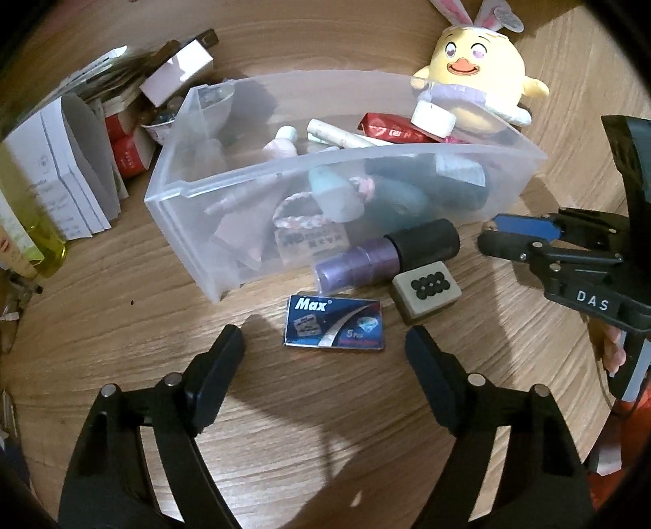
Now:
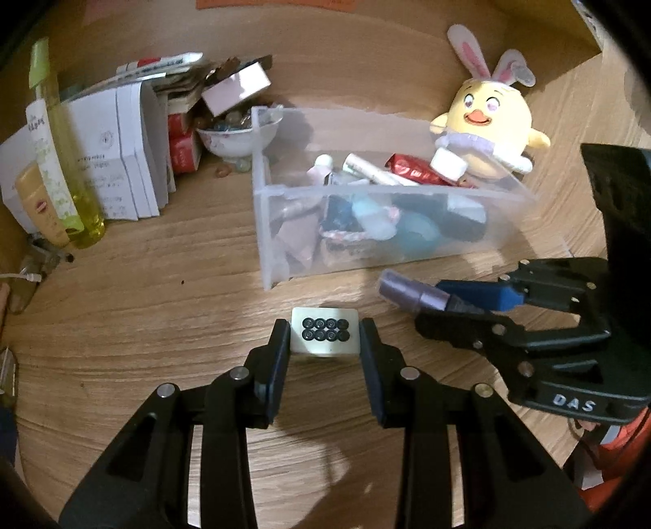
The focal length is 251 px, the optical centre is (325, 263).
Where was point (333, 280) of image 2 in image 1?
[295, 280]
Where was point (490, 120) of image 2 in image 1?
[478, 68]
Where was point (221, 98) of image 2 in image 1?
[161, 86]
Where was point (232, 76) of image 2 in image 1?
[169, 60]
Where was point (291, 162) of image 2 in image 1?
[250, 139]
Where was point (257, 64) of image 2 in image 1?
[196, 41]
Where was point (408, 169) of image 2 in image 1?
[385, 129]
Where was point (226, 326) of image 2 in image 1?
[176, 351]
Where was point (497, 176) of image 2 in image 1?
[493, 129]
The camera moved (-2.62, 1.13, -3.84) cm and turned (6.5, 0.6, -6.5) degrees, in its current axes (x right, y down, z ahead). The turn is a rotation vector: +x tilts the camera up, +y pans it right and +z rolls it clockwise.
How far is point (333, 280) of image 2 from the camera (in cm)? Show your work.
Same point in image 1: (295, 280)
Lens distortion: small
Corrected for the turn = (295, 280) rotated by (-6.5, -0.6, 6.5) degrees = (289, 305)
Disparity in x = 289 − 333 = -44 px
Pixels from centre = 289 − 325 = -36 px
Depth = (focal length × move right − pixels from centre × move ahead) ÷ disparity = (251 × (-2.62) − (-36) × (-3.84)) ÷ (-44) = (-657.62 − 138.24) ÷ (-44) = -795.86 ÷ (-44) = 18.1 cm
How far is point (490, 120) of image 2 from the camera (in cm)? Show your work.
Same point in image 1: (478, 68)
Lens distortion: too large to triangulate
Estimated depth ≈ 26.5 cm
